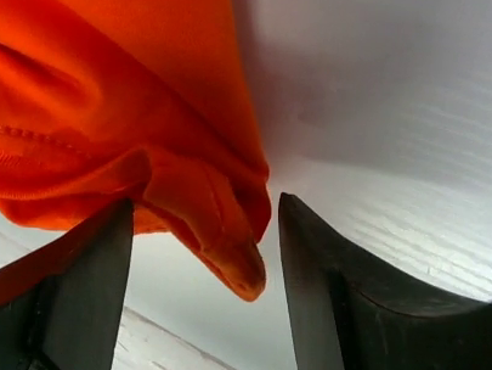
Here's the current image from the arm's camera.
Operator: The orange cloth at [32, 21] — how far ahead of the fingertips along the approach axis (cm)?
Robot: 2.5 centimeters.
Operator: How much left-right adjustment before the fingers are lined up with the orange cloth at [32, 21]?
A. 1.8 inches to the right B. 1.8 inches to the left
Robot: B. 1.8 inches to the left
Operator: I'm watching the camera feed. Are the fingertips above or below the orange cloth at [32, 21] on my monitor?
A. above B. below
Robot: B. below
